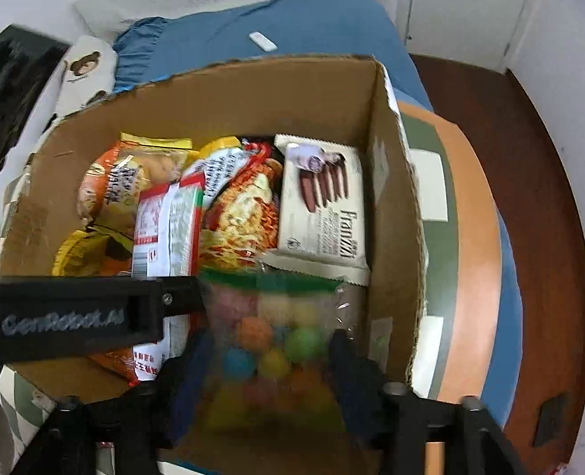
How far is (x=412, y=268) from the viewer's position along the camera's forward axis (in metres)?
0.120

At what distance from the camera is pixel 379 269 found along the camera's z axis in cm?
17.7

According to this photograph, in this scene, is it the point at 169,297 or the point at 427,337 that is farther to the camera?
the point at 427,337

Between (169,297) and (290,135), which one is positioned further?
(290,135)

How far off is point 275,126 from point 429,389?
253 millimetres

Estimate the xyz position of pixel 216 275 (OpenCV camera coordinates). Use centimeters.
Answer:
(-5.4, 2.6, 19.0)

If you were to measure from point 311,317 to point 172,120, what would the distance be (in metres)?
0.213

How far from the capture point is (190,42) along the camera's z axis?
909mm

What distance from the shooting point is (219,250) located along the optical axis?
0.200m

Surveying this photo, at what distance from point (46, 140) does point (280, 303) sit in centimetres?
30.6

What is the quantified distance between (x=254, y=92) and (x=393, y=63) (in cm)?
83.8

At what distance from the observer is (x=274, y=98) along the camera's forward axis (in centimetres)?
20.4

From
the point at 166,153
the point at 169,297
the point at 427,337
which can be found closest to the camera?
the point at 169,297

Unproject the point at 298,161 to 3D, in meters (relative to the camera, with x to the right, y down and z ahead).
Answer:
(0.006, -0.060, 0.215)

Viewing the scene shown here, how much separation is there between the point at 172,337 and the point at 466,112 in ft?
5.791

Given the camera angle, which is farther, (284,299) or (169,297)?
(284,299)

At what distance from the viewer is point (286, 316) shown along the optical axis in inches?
7.28

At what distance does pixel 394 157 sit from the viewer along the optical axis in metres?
0.148

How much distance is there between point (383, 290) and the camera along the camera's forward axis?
0.163m

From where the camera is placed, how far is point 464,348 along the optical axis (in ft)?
0.545

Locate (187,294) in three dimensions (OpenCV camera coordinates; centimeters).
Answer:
(-4.8, 2.6, 11.8)

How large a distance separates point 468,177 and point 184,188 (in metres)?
0.237

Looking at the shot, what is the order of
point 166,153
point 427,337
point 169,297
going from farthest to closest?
point 166,153
point 427,337
point 169,297
